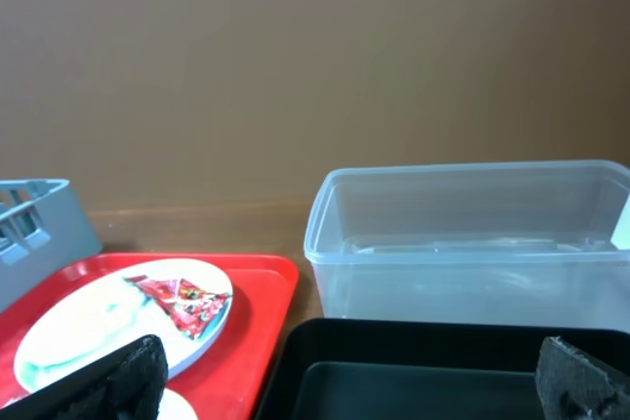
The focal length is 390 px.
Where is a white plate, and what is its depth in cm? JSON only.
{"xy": [101, 317], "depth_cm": 38.7}
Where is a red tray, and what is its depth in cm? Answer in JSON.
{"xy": [218, 384], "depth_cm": 31.3}
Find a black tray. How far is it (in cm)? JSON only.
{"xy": [369, 374], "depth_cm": 31.1}
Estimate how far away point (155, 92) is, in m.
0.562
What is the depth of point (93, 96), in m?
0.567
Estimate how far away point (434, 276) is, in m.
0.283
